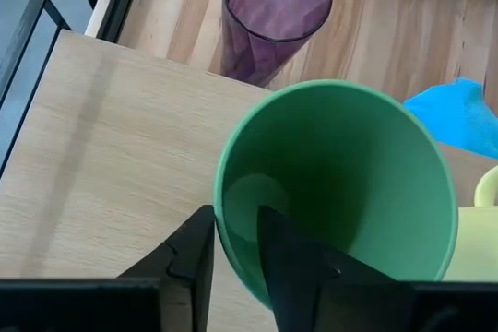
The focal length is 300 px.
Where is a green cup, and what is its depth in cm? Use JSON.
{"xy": [333, 158], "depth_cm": 14.0}
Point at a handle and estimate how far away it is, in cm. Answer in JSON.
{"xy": [486, 193], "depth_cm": 22.6}
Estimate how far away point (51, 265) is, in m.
0.205
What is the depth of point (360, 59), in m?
0.397
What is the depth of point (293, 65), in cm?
38.9
